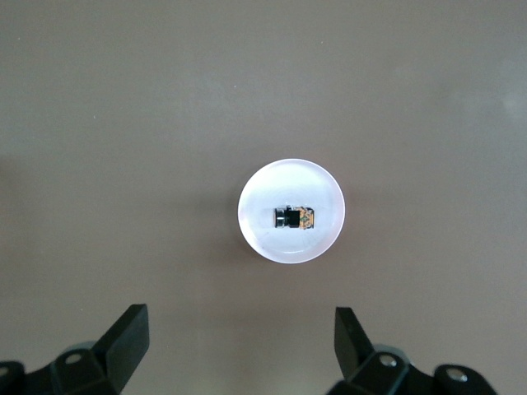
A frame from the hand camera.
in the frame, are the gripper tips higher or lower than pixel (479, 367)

higher

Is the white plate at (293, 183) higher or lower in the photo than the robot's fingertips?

higher

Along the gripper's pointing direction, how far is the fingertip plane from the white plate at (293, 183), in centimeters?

approximately 40.0 centimeters

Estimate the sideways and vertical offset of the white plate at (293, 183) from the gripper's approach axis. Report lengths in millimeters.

right by 63 millimeters / up by 41 millimeters

